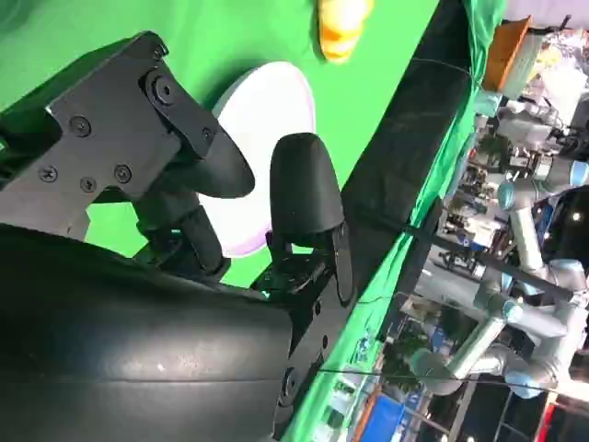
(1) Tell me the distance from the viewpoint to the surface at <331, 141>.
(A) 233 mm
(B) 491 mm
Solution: (B) 491 mm
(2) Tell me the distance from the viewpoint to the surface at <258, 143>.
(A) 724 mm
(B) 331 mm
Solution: (B) 331 mm
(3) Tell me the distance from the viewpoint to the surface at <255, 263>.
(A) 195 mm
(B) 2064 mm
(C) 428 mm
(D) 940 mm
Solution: (C) 428 mm
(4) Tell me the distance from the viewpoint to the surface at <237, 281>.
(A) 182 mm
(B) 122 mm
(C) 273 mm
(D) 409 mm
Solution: (D) 409 mm
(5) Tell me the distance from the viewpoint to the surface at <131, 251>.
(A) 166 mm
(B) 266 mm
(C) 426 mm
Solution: (B) 266 mm
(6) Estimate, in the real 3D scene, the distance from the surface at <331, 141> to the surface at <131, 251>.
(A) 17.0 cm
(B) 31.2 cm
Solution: (B) 31.2 cm
